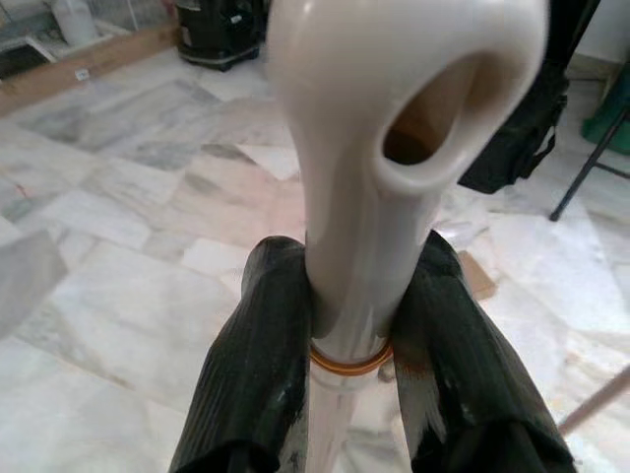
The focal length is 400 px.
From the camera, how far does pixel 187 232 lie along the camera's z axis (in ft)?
3.590

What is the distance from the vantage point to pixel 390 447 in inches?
30.41

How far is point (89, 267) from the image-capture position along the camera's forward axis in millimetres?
1011

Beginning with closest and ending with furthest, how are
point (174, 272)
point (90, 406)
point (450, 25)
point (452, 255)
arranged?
point (450, 25) < point (452, 255) < point (90, 406) < point (174, 272)

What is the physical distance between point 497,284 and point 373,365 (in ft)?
3.327

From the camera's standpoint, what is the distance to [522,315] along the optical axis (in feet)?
3.148

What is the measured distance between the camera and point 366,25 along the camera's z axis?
63 millimetres

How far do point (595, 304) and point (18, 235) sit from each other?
4.923 feet

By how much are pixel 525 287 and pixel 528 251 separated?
0.127 metres

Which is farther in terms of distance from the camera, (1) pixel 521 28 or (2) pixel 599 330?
(2) pixel 599 330

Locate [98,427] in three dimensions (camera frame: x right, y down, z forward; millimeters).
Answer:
(-433, 379, 792)

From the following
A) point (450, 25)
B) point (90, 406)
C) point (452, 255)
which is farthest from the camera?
point (90, 406)

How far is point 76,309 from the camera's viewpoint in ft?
3.068

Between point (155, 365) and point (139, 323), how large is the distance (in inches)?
4.35

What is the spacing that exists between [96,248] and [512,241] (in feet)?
3.658

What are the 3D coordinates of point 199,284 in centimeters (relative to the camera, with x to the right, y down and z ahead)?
(-29.1, 12.0, 98.3)

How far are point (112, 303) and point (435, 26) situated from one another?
103.6 centimetres

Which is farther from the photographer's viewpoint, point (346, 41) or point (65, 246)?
point (65, 246)

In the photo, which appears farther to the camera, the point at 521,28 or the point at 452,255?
the point at 452,255

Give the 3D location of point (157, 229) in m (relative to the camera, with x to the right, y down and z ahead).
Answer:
(-0.440, -0.015, 1.098)

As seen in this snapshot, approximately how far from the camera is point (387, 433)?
786 millimetres

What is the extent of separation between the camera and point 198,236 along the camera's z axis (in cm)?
108.4

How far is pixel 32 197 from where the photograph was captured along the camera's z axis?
1174 millimetres
